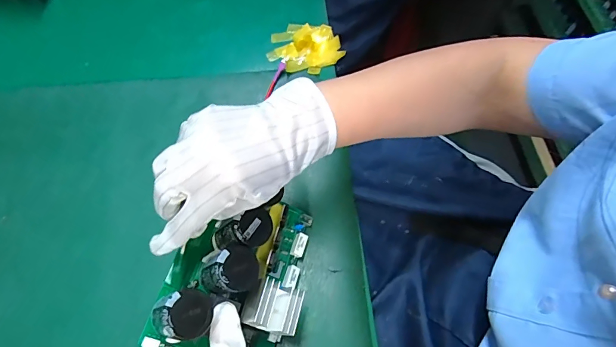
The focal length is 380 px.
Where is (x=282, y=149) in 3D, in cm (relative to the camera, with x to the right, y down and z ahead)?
(-1.8, -1.8, 27.8)

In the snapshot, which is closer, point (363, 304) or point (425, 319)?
point (363, 304)

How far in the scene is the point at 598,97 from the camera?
278mm

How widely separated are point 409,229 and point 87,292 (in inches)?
15.05

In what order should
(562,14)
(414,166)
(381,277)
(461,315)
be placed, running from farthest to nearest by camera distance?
1. (562,14)
2. (414,166)
3. (381,277)
4. (461,315)

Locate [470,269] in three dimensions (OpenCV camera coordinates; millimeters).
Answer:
(181, 107, 431)

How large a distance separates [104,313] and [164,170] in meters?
0.180

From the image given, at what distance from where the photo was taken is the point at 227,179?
0.839 feet

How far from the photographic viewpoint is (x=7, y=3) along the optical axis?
52.8 centimetres

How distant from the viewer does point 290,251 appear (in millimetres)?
372

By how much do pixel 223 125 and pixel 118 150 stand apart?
0.667 ft

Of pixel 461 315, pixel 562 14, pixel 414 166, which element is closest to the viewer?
pixel 461 315

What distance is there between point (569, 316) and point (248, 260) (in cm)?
23.3

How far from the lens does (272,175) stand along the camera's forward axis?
27.6cm

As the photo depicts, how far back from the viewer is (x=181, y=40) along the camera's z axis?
0.512 m

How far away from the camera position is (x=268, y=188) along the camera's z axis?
0.278m

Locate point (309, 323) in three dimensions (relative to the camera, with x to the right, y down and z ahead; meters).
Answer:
(0.001, 0.137, 0.349)

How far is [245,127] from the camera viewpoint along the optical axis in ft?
0.914

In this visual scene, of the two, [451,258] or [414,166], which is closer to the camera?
[451,258]

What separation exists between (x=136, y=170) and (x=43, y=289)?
0.140 metres

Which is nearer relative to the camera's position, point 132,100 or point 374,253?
point 132,100

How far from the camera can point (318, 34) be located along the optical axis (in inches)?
19.71

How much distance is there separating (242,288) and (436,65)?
243 mm
